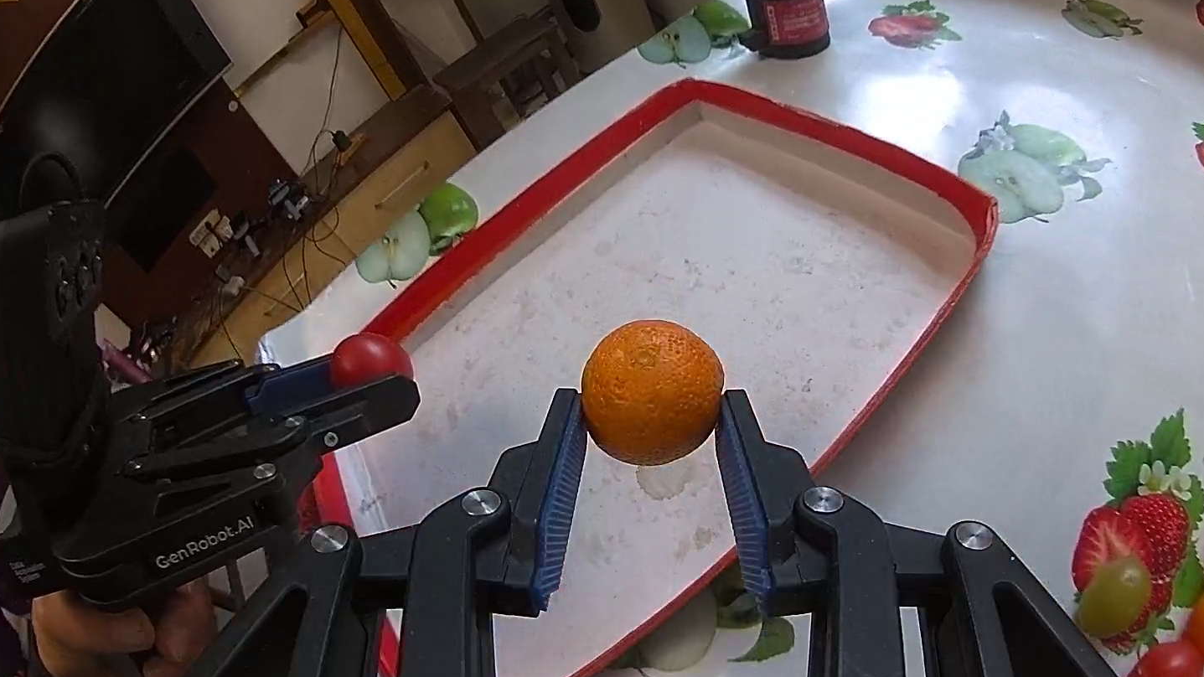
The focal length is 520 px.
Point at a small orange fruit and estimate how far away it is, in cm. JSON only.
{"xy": [649, 380], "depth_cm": 10.7}
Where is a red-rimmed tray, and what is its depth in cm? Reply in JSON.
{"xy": [808, 244], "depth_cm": 22.9}
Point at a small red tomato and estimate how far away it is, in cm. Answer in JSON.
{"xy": [365, 358], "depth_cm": 17.2}
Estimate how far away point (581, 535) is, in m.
0.175
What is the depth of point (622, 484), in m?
0.185
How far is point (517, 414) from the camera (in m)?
0.219
